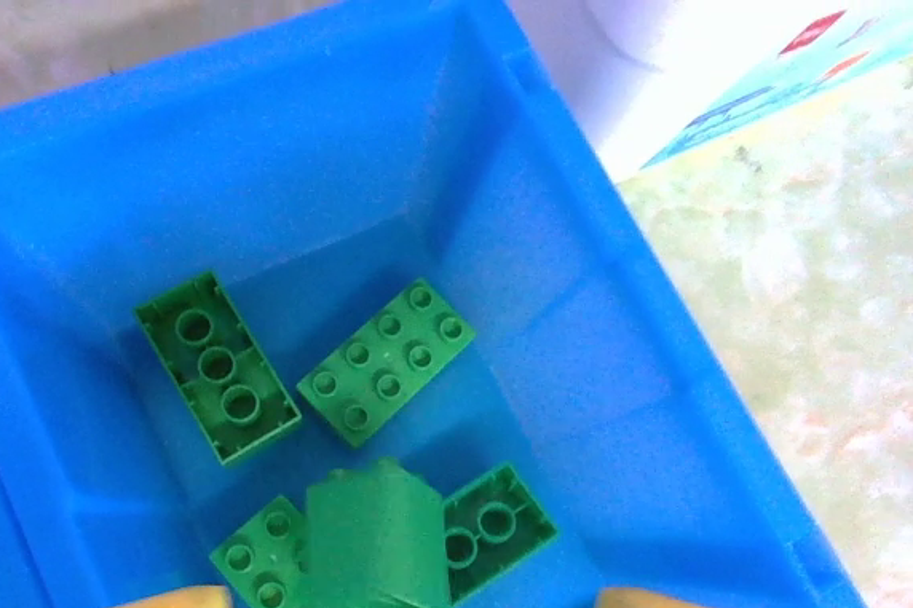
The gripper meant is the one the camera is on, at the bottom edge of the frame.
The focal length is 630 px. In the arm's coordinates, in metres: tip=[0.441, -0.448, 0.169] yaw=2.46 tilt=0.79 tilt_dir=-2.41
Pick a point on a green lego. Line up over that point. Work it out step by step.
Green lego: pixel (214, 359)
Going straight down, the gripper lands at: (367, 566)
Gap right in the image ≈ -0.052 m
Gap up in the image ≈ 0.069 m
Image right, in the arm's axes = (cos(yaw), sin(yaw)) = (cos(2.46), sin(2.46)) = (-0.777, 0.630)
Image up, in the arm's axes = (-sin(yaw), cos(yaw)) = (-0.630, -0.777)
Move = gap right * image right + gap up * image up = -0.052 * (-0.777, 0.630) + 0.069 * (-0.630, -0.777) = (-0.003, -0.086) m
New position = tip + move = (0.441, -0.448) + (-0.003, -0.086) = (0.438, -0.534) m
Length of the move = sqrt((-0.003)^2 + (-0.086)^2) = 0.086 m
Lined up before moving (within 0.02 m)? 0.086 >= 0.02, so no
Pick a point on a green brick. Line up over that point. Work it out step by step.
Green brick: pixel (260, 559)
Going straight down, the gripper lands at: (367, 566)
Gap right in the image ≈ -0.032 m
Gap up in the image ≈ 0.001 m
Image right, in the arm's axes = (cos(yaw), sin(yaw)) = (cos(2.46), sin(2.46)) = (-0.777, 0.630)
Image up, in the arm's axes = (-sin(yaw), cos(yaw)) = (-0.630, -0.777)
Move = gap right * image right + gap up * image up = -0.032 * (-0.777, 0.630) + 0.001 * (-0.630, -0.777) = (0.024, -0.021) m
New position = tip + move = (0.441, -0.448) + (0.024, -0.021) = (0.465, -0.469) m
Length of the move = sqrt(0.024^2 + (-0.021)^2) = 0.032 m
Lined up before moving (within 0.02 m)? 0.032 >= 0.02, so no
